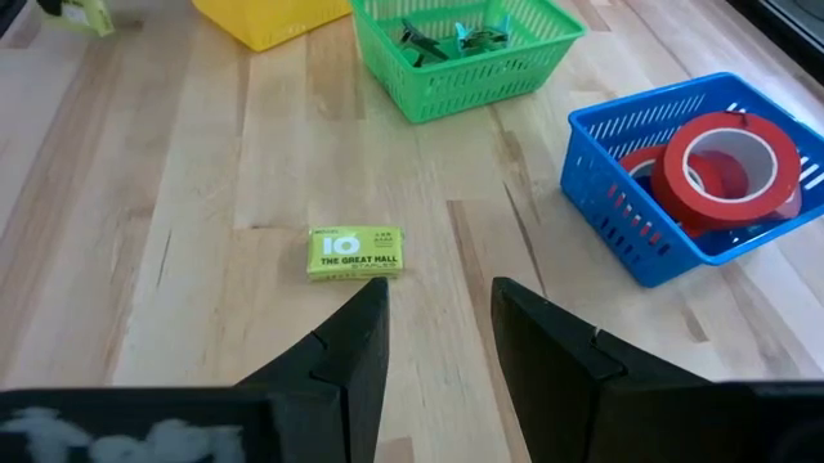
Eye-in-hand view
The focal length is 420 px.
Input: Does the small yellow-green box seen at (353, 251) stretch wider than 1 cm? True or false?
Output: True
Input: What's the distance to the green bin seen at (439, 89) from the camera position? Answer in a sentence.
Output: Measured from the camera, the green bin seen at (439, 89) is 29.1 cm away.
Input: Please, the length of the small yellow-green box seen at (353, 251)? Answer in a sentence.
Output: Judging from the image, the small yellow-green box seen at (353, 251) is about 5.0 cm long.
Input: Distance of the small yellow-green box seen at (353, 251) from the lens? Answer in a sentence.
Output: In this image, the depth of the small yellow-green box seen at (353, 251) is roughly 23.1 cm.
